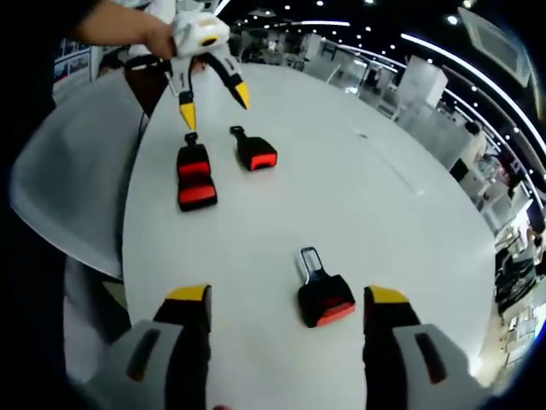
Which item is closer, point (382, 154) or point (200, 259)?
point (200, 259)

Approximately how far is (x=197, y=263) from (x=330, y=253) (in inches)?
6.24

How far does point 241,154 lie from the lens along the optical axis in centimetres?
28.9

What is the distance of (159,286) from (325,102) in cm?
85.0

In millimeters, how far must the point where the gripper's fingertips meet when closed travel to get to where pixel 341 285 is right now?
70

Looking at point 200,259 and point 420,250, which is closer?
point 200,259

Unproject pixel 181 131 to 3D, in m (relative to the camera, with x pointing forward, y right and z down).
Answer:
(0.334, -0.217, -0.174)

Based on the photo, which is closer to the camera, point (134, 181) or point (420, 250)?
point (134, 181)

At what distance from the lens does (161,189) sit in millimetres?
226

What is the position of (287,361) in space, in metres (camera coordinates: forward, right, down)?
(0.128, 0.009, 0.146)

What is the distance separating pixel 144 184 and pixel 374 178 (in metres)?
0.440

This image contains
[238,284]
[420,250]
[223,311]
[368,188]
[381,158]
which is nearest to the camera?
[223,311]

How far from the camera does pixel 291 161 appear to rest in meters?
0.322

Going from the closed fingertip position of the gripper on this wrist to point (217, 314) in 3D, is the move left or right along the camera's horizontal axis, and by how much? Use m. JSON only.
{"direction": "left", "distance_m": 0.064}

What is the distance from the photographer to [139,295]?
0.436ft

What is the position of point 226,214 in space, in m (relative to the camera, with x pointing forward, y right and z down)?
(0.223, -0.066, 0.007)

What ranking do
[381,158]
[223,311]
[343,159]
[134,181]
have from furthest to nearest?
[381,158]
[343,159]
[134,181]
[223,311]

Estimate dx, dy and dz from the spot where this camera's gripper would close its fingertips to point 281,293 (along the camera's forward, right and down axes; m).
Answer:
(0.049, -0.001, 0.026)

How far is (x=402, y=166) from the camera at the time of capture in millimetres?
447

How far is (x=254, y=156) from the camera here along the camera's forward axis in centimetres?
26.6

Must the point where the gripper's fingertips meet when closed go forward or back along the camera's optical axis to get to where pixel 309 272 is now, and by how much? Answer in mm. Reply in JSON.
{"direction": "forward", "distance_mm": 61}

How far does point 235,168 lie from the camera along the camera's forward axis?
0.281m

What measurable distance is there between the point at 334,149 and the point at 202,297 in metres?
0.396

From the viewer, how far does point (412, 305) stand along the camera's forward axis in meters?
0.179

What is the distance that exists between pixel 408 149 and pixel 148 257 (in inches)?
33.71

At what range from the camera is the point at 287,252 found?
0.677 ft

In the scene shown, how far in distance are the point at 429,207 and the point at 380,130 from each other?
0.435 m
